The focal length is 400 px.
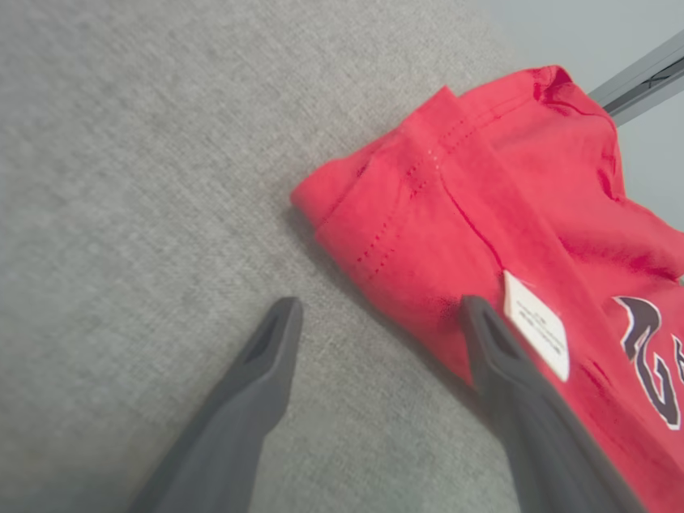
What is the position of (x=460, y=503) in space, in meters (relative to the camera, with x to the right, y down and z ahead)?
(0.031, 0.066, 0.103)

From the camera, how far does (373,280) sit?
105mm

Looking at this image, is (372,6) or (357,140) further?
(372,6)

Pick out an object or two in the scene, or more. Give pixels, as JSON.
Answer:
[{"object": "single white label", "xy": [536, 337]}]

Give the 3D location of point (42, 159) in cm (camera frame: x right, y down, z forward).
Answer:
(-5.9, -1.9, 8.3)

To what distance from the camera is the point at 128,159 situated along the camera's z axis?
0.09 meters

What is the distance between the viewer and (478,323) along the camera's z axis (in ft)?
0.29

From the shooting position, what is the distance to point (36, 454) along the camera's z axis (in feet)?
0.23

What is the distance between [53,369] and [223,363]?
0.03 meters

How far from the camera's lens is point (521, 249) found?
13.1 cm

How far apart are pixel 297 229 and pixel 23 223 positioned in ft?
0.18

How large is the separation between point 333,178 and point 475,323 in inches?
1.96

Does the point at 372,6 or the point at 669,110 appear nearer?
the point at 372,6

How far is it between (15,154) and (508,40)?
0.27 metres

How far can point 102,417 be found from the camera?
7.6 centimetres

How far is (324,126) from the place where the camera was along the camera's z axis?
12.2 cm

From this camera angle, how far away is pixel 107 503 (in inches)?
2.87

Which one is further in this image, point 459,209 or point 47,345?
point 459,209
